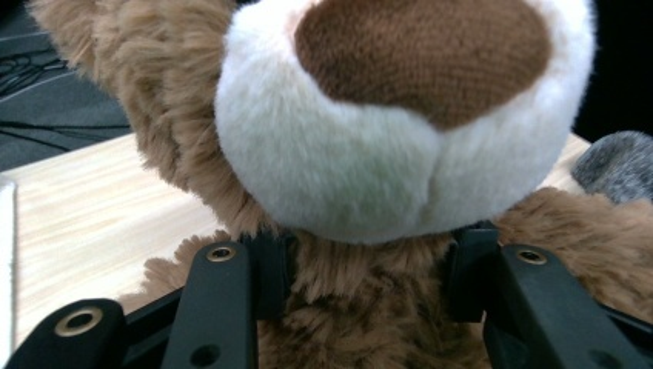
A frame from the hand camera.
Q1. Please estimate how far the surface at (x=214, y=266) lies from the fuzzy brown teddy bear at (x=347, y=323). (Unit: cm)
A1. approximately 3.4 cm

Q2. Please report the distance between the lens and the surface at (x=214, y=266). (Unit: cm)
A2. approximately 6.8 cm

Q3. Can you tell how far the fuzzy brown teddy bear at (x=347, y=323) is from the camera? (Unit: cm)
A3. approximately 8.0 cm

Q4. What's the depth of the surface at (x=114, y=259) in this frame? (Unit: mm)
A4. approximately 260 mm

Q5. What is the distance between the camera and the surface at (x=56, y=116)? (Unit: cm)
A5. approximately 144.3 cm

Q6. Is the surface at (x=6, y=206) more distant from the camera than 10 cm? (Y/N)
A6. Y

